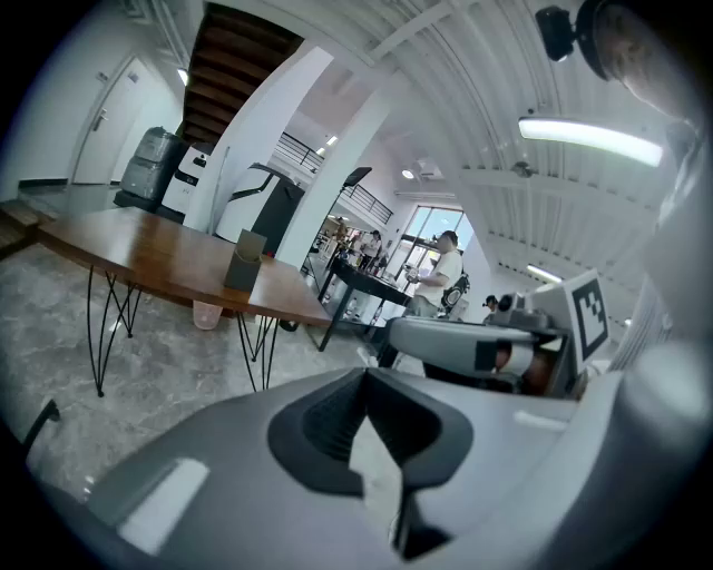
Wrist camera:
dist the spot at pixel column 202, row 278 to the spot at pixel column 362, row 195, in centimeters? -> About 673.4 cm.
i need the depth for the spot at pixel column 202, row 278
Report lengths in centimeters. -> Close to 37.2 cm.
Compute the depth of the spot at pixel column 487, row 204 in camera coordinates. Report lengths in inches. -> The camera is 90.9 in from the spot at pixel column 487, row 204.
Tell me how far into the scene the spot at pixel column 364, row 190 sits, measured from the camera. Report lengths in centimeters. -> Somewhere near 602.5 cm.
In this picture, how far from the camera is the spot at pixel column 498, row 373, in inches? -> That's 3.2 in.
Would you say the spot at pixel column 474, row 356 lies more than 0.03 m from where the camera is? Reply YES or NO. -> YES
